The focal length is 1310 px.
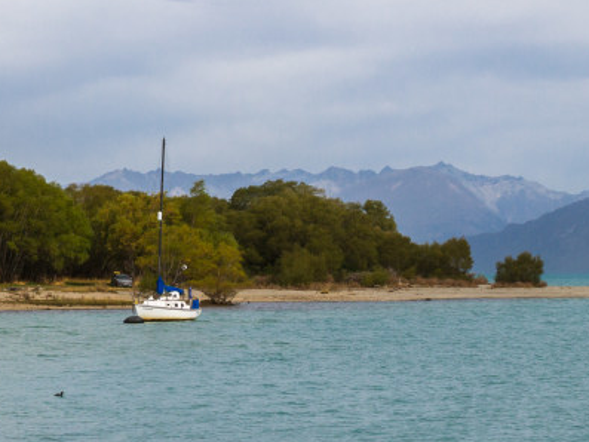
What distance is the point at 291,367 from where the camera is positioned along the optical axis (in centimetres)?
8079

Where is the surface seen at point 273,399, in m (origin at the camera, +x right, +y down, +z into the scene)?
(-0.89, 8.35, 62.59)

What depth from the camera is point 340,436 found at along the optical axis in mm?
49974

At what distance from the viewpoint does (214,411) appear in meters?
58.1

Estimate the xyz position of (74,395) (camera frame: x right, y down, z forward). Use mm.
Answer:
(-10184, 8149, 64014)

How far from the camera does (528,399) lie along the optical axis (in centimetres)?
6308

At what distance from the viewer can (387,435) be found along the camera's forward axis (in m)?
50.4

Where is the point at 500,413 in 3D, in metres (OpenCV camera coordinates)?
(9.10, 8.49, 57.79)

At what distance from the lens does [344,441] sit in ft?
160

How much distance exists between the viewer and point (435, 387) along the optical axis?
68.8m

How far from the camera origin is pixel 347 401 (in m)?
62.2

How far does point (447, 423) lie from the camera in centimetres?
5402
